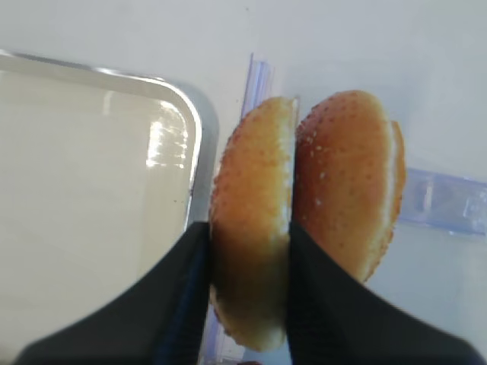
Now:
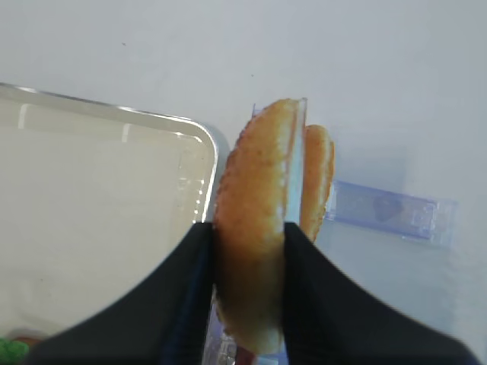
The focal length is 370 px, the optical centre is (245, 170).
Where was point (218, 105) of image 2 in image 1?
[201, 56]
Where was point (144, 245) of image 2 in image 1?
[108, 251]
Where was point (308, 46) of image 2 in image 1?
out of view
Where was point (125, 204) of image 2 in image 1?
[79, 197]
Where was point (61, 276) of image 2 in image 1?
[3, 292]
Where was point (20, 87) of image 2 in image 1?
out of view
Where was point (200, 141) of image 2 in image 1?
[177, 109]
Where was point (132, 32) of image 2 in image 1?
out of view
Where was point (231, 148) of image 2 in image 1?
[221, 119]
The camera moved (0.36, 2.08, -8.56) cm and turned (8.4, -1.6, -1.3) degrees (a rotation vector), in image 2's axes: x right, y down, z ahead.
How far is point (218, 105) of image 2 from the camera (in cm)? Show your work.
Same point in image 1: (201, 56)
Lens distortion: small
With the camera's turn undone = (201, 56) rotated by (-8.4, 1.6, 1.3) degrees = (215, 113)
Shift in y = 113 - 105 = 8 px, too small to triangulate
Depth by eye ≈ 32.0 cm
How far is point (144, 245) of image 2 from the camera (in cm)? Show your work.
Same point in image 1: (108, 251)
Lens distortion: small
With the camera's turn undone = (108, 251) rotated by (-8.4, 1.6, 1.3) degrees = (111, 306)
Shift in y = 306 - 245 = 61 px
Pixels from centre = 306 - 170 = 136 px
Depth = (focal length · move down - pixels from centre · move ahead) / shift = (370 · 2.08 - 136 · (-8.56)) / 61 = (769.6 - (-1164.16)) / 61 = 1933.76 / 61 = 31.7 cm
